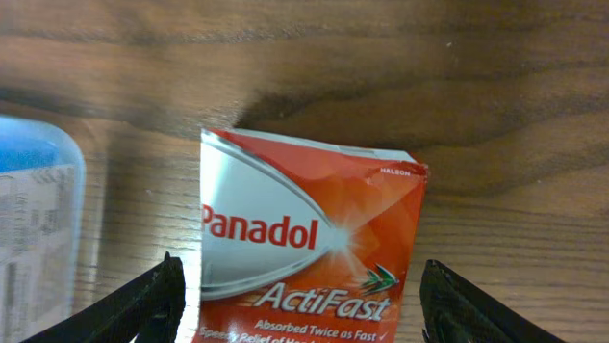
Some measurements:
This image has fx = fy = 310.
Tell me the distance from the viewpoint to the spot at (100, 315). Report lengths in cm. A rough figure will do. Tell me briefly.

Its depth is about 6 cm.

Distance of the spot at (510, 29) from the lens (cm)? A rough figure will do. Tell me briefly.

About 12 cm from the camera.

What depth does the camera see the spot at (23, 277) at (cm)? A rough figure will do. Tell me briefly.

It's roughly 10 cm from the lens.

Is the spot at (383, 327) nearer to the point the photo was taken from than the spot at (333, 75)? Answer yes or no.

yes

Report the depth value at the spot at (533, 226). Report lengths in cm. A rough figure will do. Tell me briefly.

Estimated at 13 cm.

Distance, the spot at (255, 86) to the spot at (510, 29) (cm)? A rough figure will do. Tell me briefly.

Just about 10 cm.

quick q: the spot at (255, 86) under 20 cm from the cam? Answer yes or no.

yes

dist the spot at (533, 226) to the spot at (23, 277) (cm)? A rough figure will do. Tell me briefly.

Roughly 19 cm.

